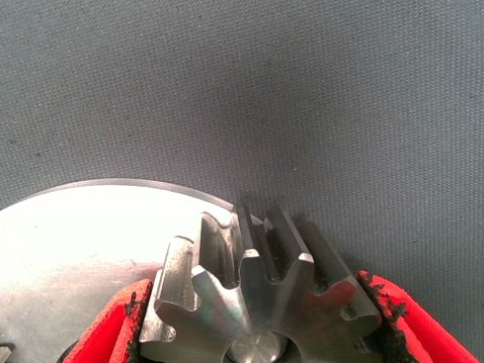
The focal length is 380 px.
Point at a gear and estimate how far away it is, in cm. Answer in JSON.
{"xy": [259, 317], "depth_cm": 7.2}
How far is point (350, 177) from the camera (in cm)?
10.3
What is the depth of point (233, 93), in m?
0.096
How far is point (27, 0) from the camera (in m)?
0.089
